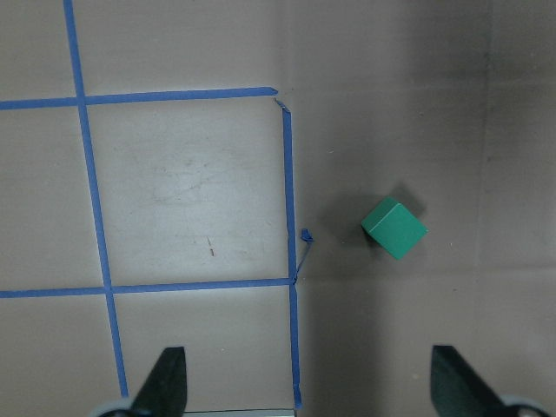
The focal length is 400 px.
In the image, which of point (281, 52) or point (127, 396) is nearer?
point (281, 52)

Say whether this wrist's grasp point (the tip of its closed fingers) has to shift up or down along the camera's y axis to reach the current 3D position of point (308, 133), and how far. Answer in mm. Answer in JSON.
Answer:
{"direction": "up", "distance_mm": 149}

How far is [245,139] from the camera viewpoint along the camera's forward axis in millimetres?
482

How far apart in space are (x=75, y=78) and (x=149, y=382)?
1.464 feet

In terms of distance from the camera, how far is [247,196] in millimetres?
498

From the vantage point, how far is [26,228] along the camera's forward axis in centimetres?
50.3

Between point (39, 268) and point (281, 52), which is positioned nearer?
point (281, 52)

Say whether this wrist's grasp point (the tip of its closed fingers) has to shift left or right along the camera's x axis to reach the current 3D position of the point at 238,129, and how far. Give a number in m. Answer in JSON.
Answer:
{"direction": "left", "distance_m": 0.062}

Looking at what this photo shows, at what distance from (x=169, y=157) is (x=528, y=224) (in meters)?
0.46

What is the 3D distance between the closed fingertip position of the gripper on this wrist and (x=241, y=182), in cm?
35.1

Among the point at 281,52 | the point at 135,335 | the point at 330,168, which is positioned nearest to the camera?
the point at 281,52

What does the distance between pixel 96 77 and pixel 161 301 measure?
0.937 feet

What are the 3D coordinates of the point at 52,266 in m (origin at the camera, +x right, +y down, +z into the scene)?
(-0.291, 0.072, 0.515)

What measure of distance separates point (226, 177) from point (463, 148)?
11.40 inches

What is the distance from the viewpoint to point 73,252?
0.51 m

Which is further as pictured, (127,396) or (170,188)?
(127,396)

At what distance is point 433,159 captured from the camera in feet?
1.61

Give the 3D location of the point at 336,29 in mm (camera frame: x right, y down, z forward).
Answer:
(64, -204, 456)

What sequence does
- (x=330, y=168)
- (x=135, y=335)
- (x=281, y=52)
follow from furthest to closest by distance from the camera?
(x=135, y=335), (x=330, y=168), (x=281, y=52)

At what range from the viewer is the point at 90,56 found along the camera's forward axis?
0.46m

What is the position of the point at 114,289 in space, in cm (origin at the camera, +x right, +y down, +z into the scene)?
(-21.6, 10.3, 52.3)

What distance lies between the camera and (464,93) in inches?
18.60

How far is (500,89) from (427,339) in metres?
0.33

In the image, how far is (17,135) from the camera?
478 mm

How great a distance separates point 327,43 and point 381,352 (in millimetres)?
403

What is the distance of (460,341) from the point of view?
0.55 meters

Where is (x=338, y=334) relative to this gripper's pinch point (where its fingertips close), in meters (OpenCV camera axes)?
(0.065, 0.109, 0.380)
